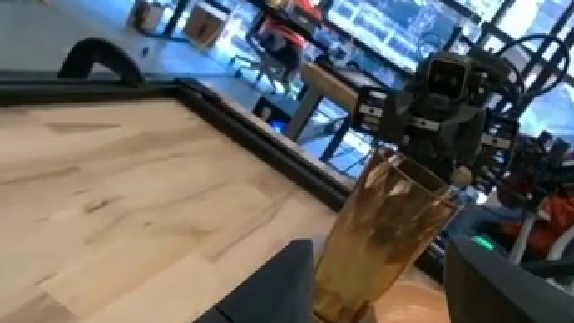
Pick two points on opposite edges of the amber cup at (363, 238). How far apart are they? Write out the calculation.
Actual size ≈ 7.6 cm
Endpoints: (337, 217), (403, 271)
Size in pixels = √((403 − 337)² + (271 − 217)²) = 85 px
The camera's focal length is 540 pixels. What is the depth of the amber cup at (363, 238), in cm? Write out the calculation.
Distance = focal length × actual size ÷ size in pixels = 540 × 7.6 ÷ 85 = 48.3 cm
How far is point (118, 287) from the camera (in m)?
0.379
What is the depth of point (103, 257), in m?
0.400
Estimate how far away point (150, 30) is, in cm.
475.0
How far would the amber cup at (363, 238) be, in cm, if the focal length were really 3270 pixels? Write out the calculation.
Distance = focal length × actual size ÷ size in pixels = 3270 × 7.6 ÷ 85 = 292.4 cm
